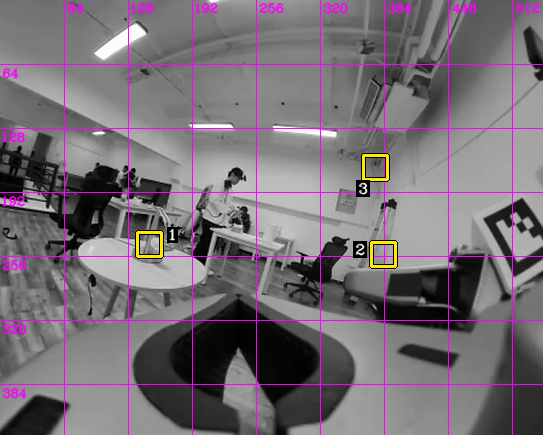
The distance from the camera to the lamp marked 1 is 0.72 m.
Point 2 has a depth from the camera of 3.07 m.
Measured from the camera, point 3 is 4.30 m away.
